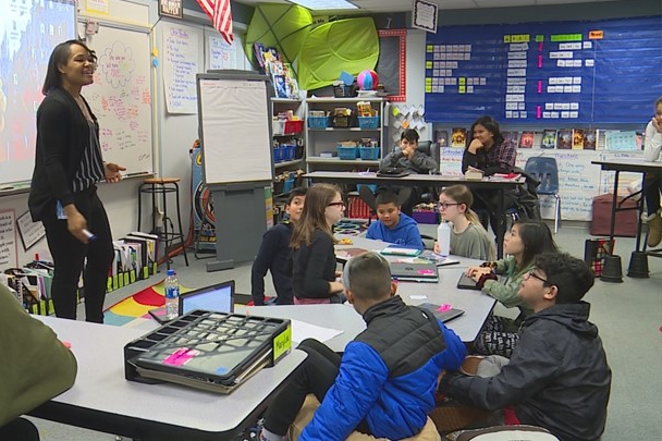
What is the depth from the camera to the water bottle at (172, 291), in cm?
251.8
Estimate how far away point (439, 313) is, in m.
2.523
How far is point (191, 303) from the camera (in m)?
2.421
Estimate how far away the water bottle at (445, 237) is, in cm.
360.4
